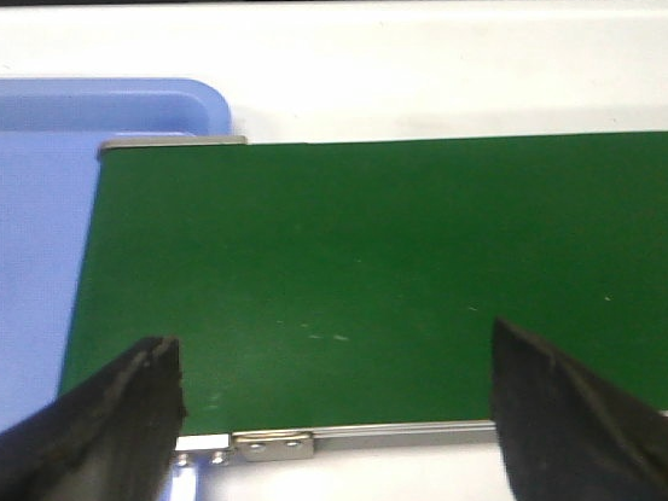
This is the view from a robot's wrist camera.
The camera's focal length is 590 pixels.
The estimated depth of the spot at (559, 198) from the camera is 30 cm.
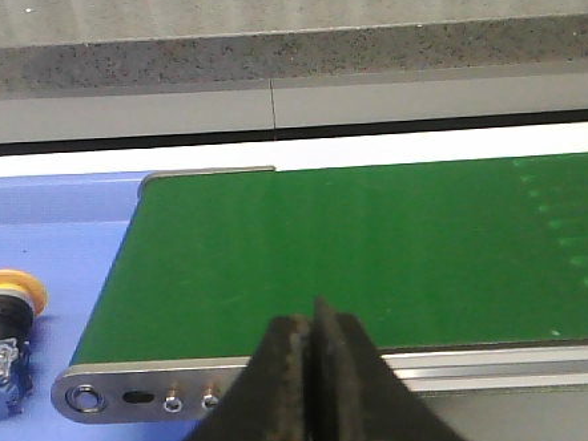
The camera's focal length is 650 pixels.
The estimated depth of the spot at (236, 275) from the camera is 30 cm.
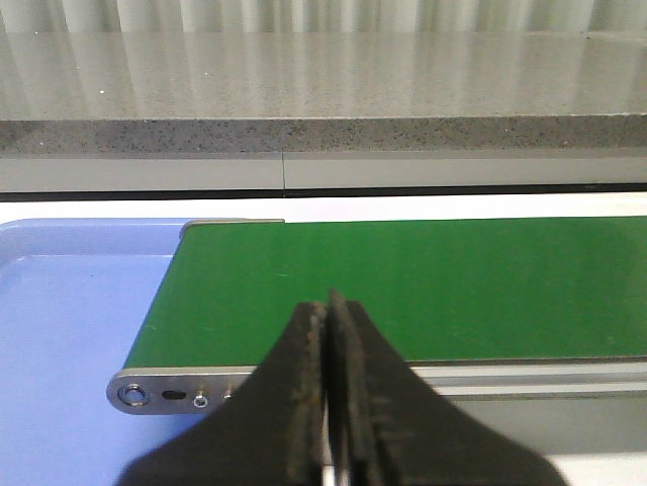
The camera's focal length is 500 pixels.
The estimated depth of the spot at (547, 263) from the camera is 34 cm.
